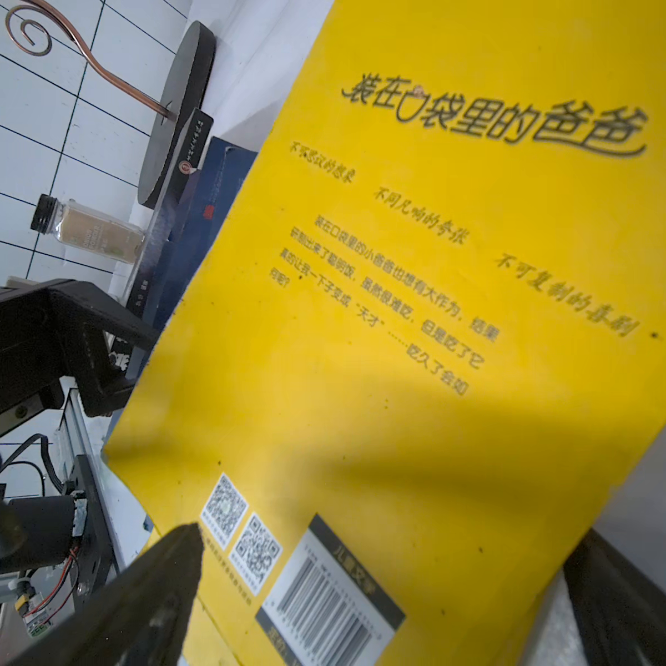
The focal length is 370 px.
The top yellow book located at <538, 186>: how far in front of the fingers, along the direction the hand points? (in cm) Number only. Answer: 3.0
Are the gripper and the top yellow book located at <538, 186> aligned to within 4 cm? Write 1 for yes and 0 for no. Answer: 0
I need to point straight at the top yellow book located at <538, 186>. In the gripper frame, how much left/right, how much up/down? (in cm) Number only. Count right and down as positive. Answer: (3.6, -7.8)
